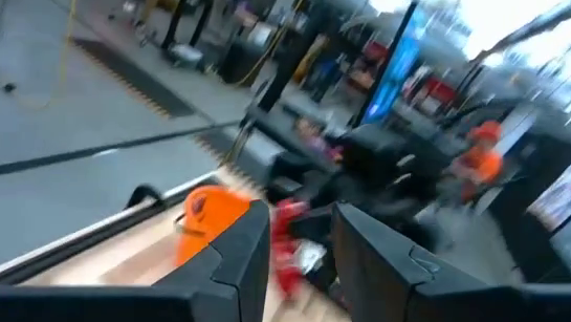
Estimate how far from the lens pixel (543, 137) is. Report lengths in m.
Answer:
4.46
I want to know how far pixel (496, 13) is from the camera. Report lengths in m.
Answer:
4.07
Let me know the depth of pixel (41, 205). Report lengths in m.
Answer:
1.60
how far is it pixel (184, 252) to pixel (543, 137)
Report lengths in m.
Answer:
5.23
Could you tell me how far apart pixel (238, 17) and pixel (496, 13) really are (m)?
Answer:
3.32
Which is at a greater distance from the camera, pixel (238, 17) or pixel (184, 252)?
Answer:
pixel (238, 17)
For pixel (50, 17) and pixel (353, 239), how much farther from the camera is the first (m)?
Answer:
3.45
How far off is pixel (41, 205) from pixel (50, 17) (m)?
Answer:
2.97
